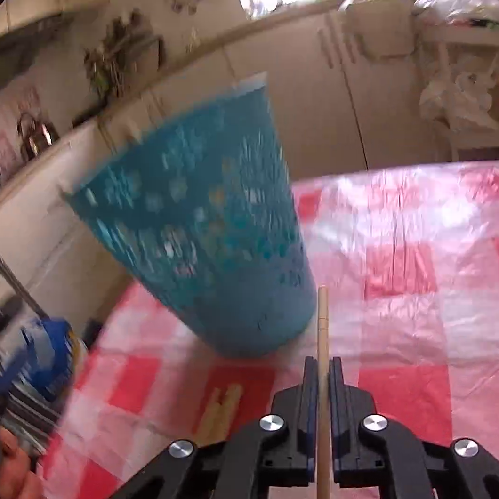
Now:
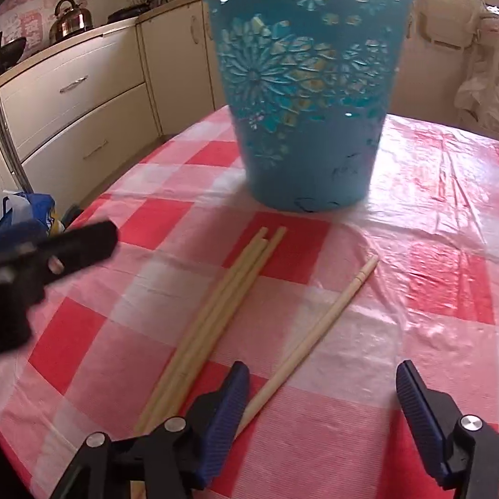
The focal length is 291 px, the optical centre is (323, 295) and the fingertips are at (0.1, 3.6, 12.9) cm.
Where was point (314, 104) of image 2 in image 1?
[210, 278]
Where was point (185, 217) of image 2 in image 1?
[158, 377]
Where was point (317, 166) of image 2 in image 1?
[241, 326]
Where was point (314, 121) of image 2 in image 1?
[217, 290]
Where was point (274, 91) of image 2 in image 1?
[169, 280]
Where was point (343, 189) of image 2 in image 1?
[279, 330]
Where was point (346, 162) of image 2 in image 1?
[266, 309]
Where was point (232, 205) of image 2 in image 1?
[192, 360]
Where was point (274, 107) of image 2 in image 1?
[176, 291]
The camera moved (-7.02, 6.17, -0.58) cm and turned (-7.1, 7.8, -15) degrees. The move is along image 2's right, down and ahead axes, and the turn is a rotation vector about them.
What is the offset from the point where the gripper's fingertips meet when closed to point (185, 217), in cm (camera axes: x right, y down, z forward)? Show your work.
Same point in image 1: (158, 377)
Lens distortion: too large to triangulate
Depth by eye: about 19.4 cm
Right of the camera: about -10.3 cm
Down from the camera: about -5.8 cm
Offset = (right, down, depth) - fingertips = (-10.3, -5.8, 19.4) - (0.1, 3.6, 12.9) = (-10.4, -9.4, 6.5) cm
Between the fingers? no
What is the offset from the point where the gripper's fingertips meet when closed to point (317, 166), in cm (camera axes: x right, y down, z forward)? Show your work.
Same point in image 1: (241, 326)
Lens distortion: small
With the camera's turn undone = (241, 326) rotated by (7.1, -7.8, 15) degrees = (196, 262)
Shift in x = 196 - 317 = -121 px
Pixels from centre = 196 - 323 = -127 px
Depth = (focal length * move right - pixels from centre * move ahead) / shift = (291 * (-7.02) - (-127) * (-0.58)) / (-121) = (-2042.82 - 73.66) / (-121) = -2116.48 / (-121) = 17.5 cm
Right of the camera: about -0.4 cm
Down from the camera: about -8.3 cm
Offset = (right, down, depth) - fingertips = (-0.4, -8.3, 17.5) - (0.1, 3.6, 12.9) = (-0.5, -11.9, 4.6) cm
Between the fingers? no
